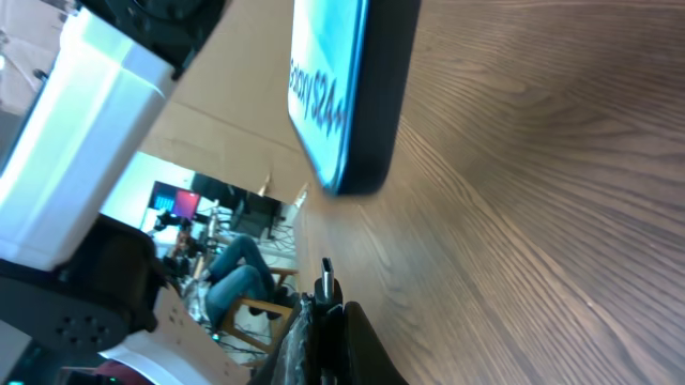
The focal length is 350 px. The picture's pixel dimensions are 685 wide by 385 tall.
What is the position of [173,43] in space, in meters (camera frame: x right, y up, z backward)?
(-0.091, 0.081, -0.190)

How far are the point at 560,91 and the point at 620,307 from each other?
0.21 m

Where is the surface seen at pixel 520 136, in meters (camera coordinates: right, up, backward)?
(0.192, 0.058, -0.365)

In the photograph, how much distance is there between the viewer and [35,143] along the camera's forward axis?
208 mm

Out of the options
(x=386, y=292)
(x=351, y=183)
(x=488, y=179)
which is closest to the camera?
(x=351, y=183)

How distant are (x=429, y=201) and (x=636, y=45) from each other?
25.7 cm

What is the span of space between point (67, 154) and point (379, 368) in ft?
0.78

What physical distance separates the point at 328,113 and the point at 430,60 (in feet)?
1.93

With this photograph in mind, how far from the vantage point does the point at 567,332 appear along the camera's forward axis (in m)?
0.26

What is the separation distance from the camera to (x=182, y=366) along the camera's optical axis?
32.6cm

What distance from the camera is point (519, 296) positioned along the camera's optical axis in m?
0.31

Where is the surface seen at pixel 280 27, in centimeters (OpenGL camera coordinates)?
(-12.9, 36.1, -76.2)

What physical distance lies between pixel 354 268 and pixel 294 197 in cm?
42.0

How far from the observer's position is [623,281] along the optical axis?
24.3cm

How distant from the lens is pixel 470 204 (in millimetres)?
397

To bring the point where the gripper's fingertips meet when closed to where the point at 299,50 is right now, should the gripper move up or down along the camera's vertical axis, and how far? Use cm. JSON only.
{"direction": "up", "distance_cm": 7.3}

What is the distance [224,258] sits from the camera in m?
2.23

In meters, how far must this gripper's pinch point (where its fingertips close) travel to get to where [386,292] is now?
0.41

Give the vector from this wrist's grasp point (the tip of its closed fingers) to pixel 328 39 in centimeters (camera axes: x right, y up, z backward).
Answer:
(-0.2, 6.1, 3.5)

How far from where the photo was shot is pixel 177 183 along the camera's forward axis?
336.7 cm

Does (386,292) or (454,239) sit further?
(386,292)

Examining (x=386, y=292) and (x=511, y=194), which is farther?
(x=386, y=292)

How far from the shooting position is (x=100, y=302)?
0.838ft

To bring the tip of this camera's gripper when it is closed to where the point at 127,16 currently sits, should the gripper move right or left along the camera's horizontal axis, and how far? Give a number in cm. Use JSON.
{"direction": "left", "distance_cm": 11.1}

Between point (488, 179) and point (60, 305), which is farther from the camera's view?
point (488, 179)

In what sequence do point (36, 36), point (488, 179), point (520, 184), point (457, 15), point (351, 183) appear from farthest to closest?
point (36, 36)
point (457, 15)
point (488, 179)
point (520, 184)
point (351, 183)

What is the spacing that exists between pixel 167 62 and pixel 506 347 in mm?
341
